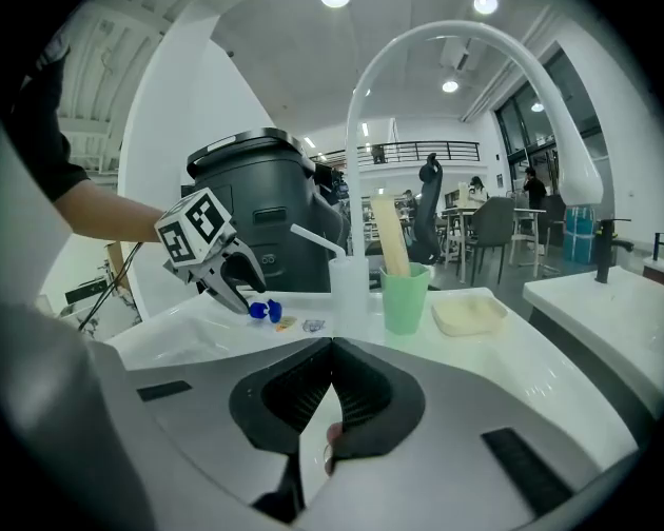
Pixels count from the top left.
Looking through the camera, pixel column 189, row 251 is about 15.3 cm away.
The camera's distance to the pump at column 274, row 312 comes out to 27.1 cm.
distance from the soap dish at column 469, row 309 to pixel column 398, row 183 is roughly 574.2 cm
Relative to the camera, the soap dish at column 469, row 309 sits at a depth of 21.3 cm.
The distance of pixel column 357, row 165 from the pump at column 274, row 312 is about 26.4 cm.
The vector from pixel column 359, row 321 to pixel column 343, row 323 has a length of 2.5 cm.
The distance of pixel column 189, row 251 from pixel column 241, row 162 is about 54.2 cm.
